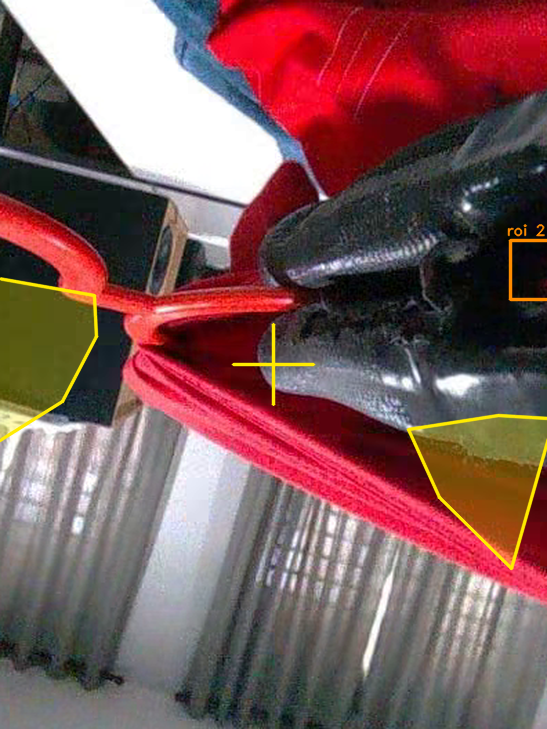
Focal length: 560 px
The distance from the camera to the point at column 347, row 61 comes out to 7 inches.
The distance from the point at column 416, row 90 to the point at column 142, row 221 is 27 inches.
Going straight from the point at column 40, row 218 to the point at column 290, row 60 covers 6 inches.
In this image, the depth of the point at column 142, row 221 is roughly 31 inches.
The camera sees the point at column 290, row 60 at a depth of 8 inches.
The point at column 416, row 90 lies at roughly 6 inches from the camera.
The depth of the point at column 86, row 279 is 3 inches.
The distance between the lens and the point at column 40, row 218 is 3 inches.
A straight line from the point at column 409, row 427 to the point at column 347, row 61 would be 6 inches long.
